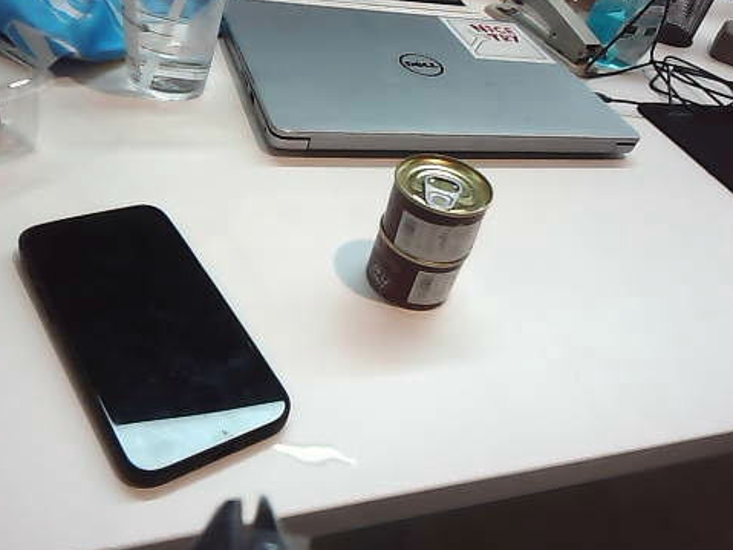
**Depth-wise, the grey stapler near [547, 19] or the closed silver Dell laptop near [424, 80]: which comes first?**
Looks like the closed silver Dell laptop.

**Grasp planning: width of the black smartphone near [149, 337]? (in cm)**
I'd say 8.3 cm.

